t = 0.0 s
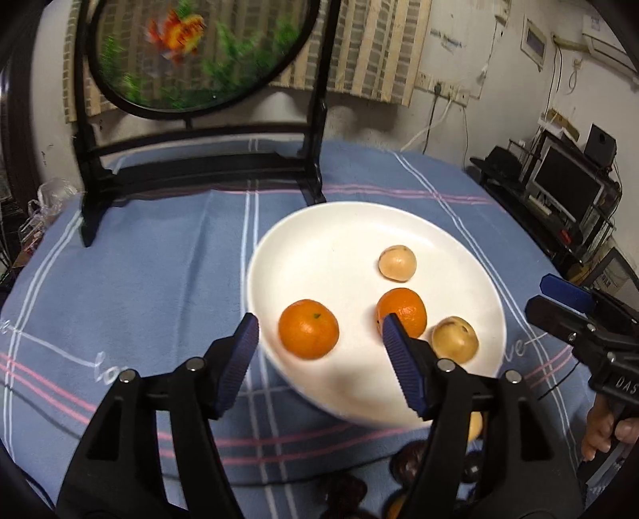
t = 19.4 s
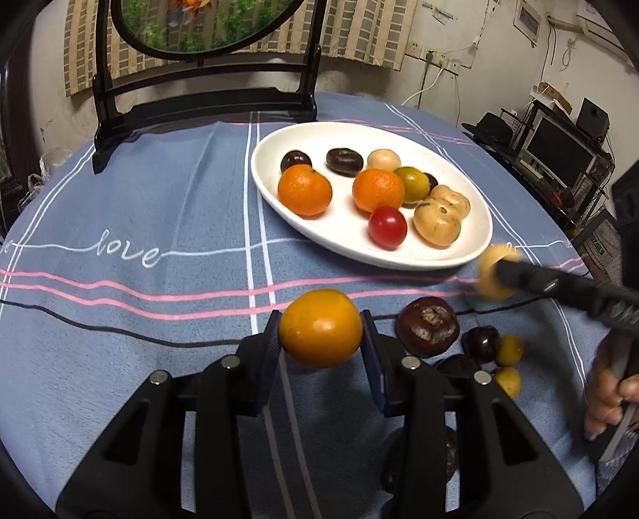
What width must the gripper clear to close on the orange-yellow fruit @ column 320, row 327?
3.6 centimetres.
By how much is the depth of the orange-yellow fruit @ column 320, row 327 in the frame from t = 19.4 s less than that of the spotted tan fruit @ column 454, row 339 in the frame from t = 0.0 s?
7.2 centimetres.
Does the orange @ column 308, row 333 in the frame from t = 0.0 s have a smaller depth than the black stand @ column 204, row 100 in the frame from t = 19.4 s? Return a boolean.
True
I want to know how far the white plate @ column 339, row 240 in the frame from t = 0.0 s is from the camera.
27.5 centimetres.
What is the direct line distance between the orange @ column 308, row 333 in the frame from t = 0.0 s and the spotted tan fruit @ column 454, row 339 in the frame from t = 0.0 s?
11.5 centimetres.
